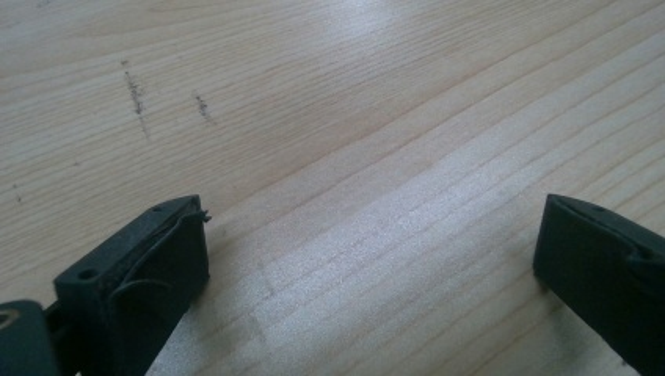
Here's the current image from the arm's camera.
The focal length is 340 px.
[INFO] distance camera to point (123, 105) (meters): 0.124
[INFO] point (305, 223) camera distance (meters): 0.103
[INFO] point (435, 199) distance from lens (meters): 0.106
[INFO] point (290, 176) depth from viewpoint (meters): 0.110
